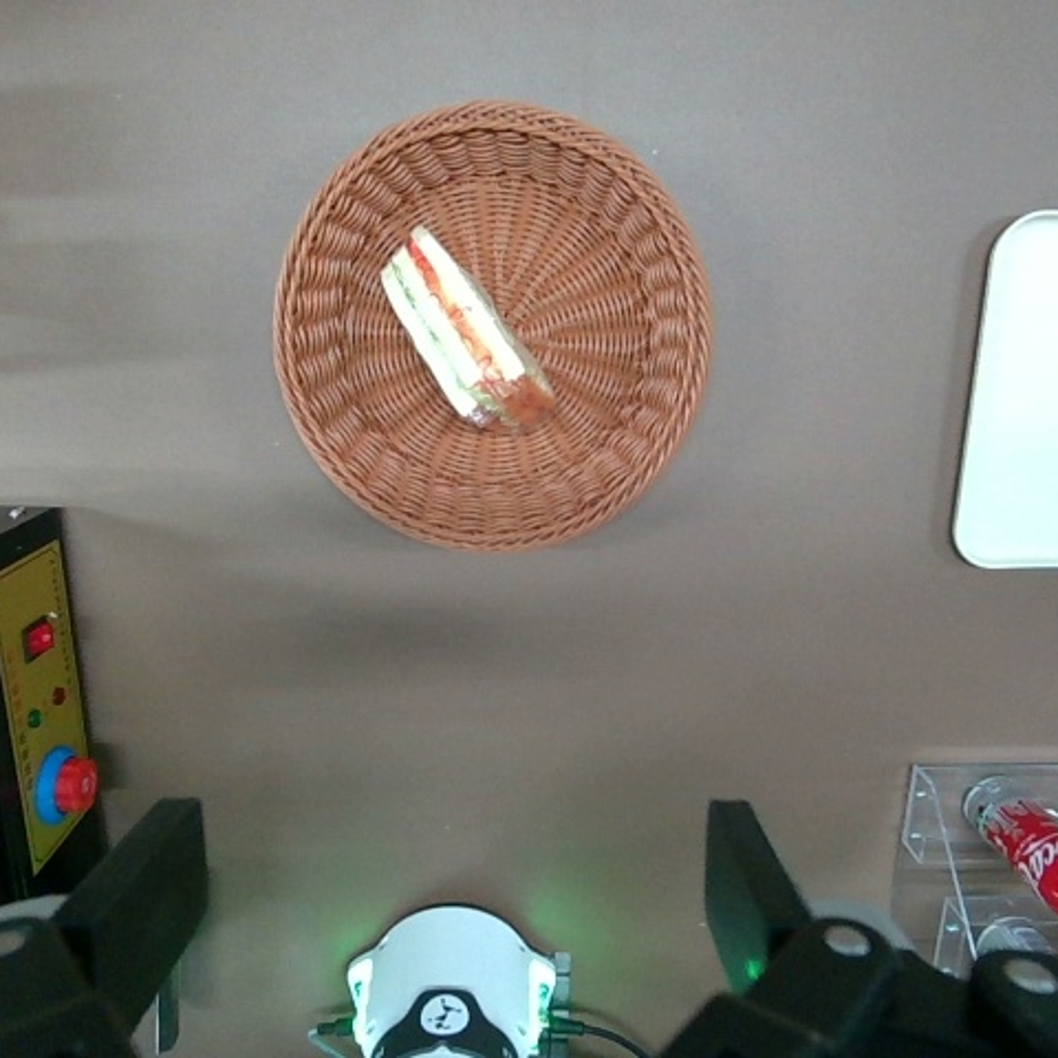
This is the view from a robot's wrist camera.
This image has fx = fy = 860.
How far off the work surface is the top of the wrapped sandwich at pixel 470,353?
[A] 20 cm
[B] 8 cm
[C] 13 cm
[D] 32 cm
[C] 13 cm
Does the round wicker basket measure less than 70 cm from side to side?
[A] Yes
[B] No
[A] Yes
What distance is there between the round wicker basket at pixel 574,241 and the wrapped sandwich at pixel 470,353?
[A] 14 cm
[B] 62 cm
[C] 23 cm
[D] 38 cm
[A] 14 cm
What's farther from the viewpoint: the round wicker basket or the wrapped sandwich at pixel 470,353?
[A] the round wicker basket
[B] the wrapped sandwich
[A] the round wicker basket
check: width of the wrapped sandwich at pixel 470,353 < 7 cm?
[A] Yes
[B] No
[A] Yes
